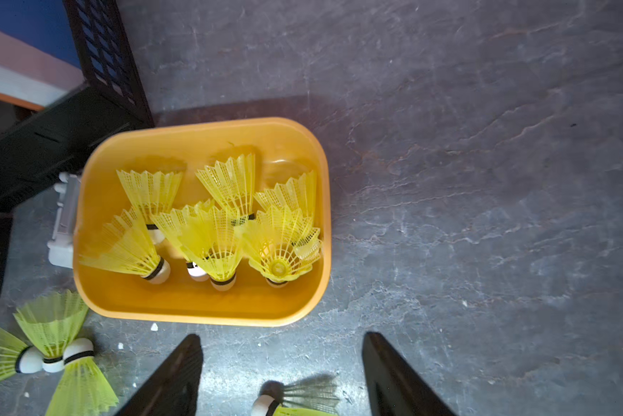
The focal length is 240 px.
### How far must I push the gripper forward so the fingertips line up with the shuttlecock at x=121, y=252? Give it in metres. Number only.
0.118

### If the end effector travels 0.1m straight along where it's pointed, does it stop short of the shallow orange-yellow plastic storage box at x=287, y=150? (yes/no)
Yes.

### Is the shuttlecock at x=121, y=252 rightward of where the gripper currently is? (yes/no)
No.

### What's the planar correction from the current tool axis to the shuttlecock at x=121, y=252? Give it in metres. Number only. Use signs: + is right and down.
[-0.147, 0.042]

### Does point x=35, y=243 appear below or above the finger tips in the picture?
Above.

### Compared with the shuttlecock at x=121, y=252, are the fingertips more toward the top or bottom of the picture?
Bottom.

